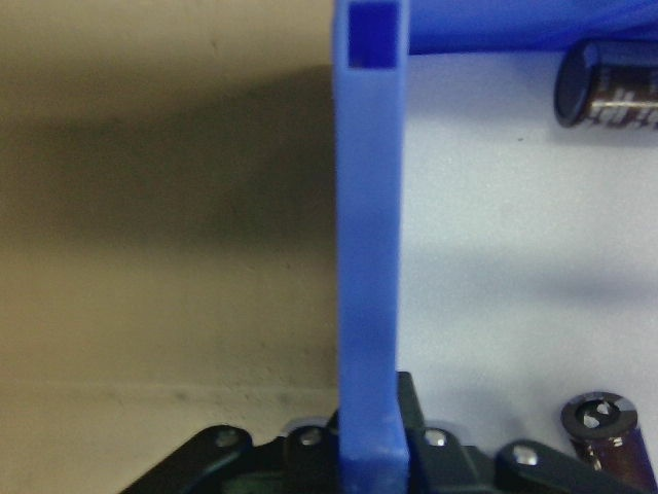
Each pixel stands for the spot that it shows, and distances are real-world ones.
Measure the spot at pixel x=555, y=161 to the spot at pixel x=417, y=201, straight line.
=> 5.6 centimeters.
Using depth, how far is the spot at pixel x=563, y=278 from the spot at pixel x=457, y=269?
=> 4.5 centimeters.
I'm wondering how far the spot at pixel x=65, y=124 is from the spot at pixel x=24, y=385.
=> 14.3 centimeters.
